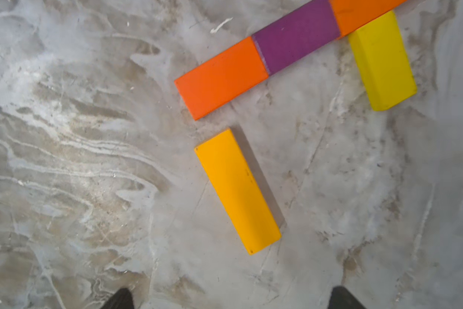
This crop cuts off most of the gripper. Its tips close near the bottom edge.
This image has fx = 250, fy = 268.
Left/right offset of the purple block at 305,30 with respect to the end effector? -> 5 centimetres to the right, more or less.
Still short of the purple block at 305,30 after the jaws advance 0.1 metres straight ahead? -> yes
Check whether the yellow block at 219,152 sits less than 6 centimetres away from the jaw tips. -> no
